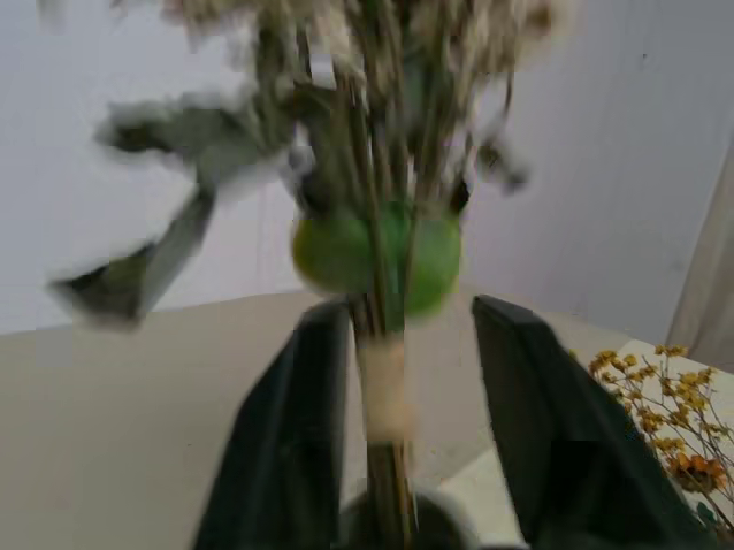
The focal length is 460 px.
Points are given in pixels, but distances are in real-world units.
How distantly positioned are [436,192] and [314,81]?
0.127 feet

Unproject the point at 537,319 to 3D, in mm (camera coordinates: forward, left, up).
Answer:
(89, -34, -9)

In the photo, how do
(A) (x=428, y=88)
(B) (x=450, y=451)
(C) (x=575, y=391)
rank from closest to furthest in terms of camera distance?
(C) (x=575, y=391)
(A) (x=428, y=88)
(B) (x=450, y=451)

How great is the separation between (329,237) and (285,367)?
1.63 inches

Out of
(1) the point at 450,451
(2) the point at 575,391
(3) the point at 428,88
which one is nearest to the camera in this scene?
(2) the point at 575,391

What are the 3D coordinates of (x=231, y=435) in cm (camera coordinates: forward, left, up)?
(6.8, 2.0, -2.4)

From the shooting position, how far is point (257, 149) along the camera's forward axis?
11.9 cm

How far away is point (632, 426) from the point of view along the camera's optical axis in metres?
0.067

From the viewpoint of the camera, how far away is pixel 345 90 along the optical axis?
0.103 m

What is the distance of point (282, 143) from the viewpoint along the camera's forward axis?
11.4cm

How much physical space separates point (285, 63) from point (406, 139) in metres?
0.034

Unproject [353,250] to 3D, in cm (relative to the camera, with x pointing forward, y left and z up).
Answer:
(10.8, 0.3, 0.6)

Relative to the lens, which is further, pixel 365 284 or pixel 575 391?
pixel 365 284

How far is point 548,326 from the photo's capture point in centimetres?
8.5

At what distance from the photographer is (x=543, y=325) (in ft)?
0.279

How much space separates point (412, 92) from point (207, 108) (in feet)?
0.191

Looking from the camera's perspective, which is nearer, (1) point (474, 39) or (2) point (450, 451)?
(1) point (474, 39)

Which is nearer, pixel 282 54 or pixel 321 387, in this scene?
pixel 321 387

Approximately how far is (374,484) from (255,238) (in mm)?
532

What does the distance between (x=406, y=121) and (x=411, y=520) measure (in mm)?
96

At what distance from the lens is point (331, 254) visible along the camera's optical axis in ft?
0.358

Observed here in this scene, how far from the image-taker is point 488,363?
0.103 meters

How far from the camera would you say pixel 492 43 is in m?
0.108
